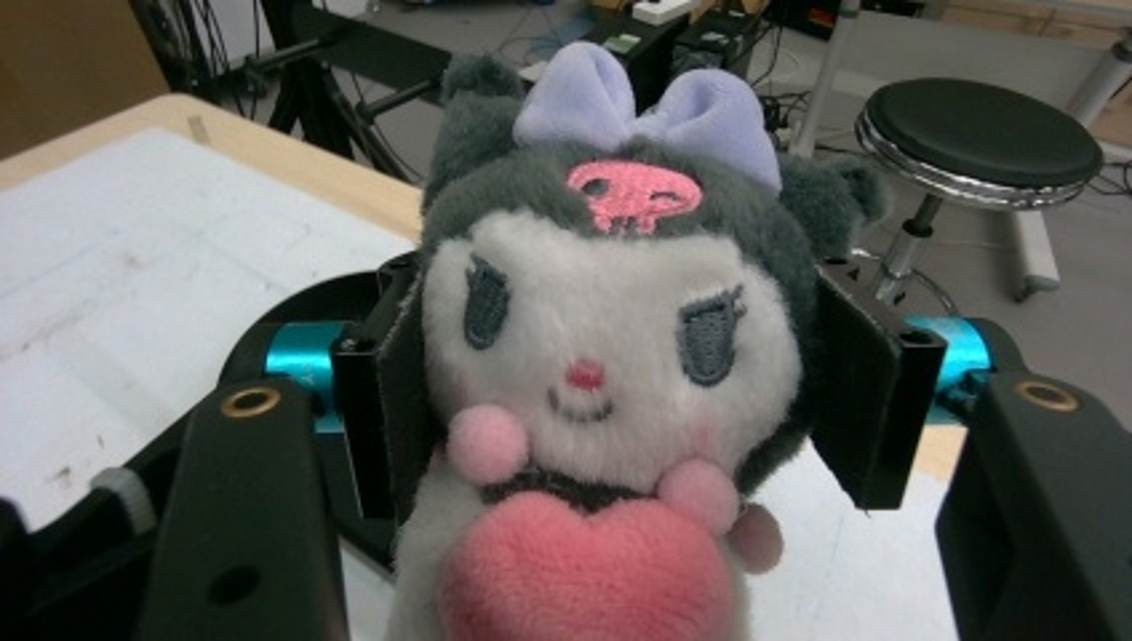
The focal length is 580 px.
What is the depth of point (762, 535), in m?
0.09
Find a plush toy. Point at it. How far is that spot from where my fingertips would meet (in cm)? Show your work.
Where the fingertips would meet: at (611, 353), depth ≈ 11.2 cm
Plush toy: at (626, 231), depth ≈ 8.1 cm
Forward = object depth - fingertip depth = 8.1 - 11.2 = -3.1 cm
Right of the fingertips ≈ 0.0 cm
Down from the fingertips ≈ -1.9 cm
Distance = √(forward² + right² + down²) = √((-3.1)² + 0.0² + (-1.9)²) = 3.6 cm
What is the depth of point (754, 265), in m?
0.08
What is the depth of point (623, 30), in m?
1.49
